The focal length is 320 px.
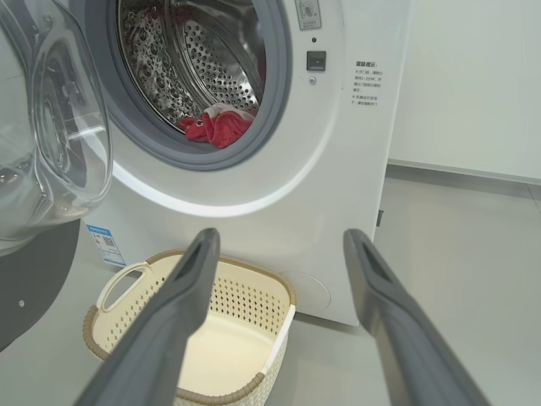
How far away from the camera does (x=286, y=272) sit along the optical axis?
54.4 cm

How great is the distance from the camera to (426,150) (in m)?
0.97

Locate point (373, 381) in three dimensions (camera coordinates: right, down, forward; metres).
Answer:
(0.173, 0.297, 0.496)

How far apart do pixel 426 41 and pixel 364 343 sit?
774 mm

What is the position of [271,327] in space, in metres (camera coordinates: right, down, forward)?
(0.002, 0.232, 0.567)

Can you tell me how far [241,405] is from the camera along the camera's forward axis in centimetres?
38.0

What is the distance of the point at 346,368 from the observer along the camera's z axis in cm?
52.0

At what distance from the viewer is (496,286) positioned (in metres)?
0.66

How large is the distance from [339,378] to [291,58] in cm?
49.2

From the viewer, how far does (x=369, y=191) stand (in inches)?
16.47

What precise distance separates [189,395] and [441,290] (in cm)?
56.0

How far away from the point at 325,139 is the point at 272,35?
0.13 m

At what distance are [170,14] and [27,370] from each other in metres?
0.81

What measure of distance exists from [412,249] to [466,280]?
0.462 feet

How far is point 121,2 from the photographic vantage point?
51.3 cm

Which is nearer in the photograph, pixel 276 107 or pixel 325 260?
pixel 276 107

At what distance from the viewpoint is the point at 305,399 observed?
477 mm

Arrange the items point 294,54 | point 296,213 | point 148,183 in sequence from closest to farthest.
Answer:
point 294,54
point 296,213
point 148,183

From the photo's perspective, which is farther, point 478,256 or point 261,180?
point 478,256

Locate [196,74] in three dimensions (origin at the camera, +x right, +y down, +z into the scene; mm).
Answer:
(-187, -320, 813)

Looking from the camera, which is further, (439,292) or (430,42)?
(430,42)

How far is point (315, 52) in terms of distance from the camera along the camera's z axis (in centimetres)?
37.4

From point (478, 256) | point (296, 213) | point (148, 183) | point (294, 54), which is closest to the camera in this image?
point (294, 54)
